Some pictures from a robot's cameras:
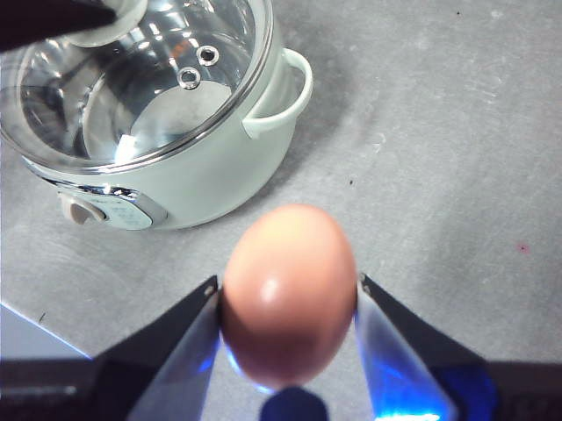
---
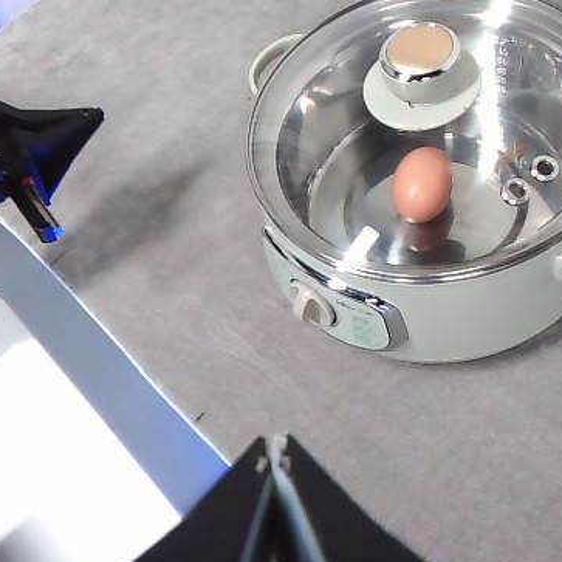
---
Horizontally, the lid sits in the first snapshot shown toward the left.
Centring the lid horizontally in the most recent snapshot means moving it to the left.
